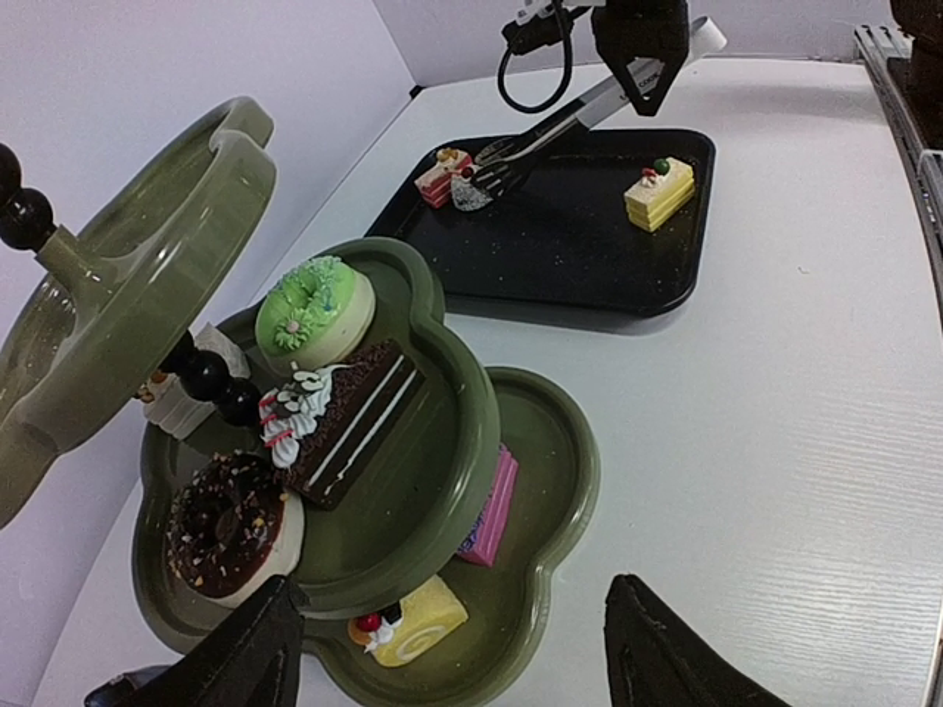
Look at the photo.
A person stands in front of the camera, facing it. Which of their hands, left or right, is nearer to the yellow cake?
left

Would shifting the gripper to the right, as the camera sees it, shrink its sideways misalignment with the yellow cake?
yes

